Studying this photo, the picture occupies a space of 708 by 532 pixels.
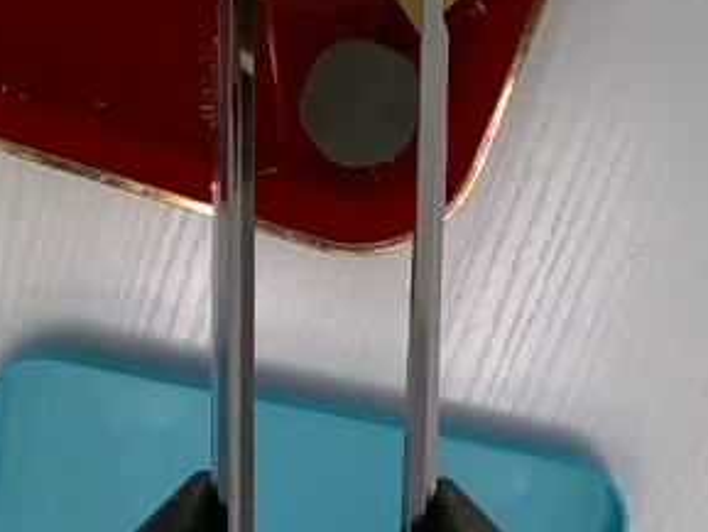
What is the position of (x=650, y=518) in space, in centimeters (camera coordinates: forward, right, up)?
(27.9, 8.8, -7.5)

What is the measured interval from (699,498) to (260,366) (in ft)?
0.44

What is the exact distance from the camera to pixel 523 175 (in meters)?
0.25

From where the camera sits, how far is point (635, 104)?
241 mm

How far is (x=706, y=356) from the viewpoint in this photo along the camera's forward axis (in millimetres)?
263

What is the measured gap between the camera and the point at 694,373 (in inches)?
10.42

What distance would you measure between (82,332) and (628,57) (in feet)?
0.51

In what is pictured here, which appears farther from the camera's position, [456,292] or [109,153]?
[456,292]

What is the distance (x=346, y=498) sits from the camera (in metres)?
0.27

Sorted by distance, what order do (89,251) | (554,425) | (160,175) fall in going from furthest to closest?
1. (554,425)
2. (89,251)
3. (160,175)

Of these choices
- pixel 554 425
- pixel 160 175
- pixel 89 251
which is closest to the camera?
pixel 160 175

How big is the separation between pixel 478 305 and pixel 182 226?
8.0 cm

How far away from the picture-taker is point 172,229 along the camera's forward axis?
247 millimetres

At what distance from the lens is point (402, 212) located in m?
0.23

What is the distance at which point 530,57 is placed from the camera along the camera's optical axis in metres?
0.24

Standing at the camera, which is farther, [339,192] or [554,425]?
[554,425]

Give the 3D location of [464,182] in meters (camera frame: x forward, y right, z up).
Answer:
(0.225, 0.025, 0.019)

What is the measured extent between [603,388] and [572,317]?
0.078 feet

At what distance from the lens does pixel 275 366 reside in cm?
25.9

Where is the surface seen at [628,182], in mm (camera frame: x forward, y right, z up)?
(247, 69, 21)

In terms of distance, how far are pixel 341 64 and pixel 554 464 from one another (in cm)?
12.7

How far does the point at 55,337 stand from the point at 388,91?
11.0 centimetres

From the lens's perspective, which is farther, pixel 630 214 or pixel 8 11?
pixel 630 214
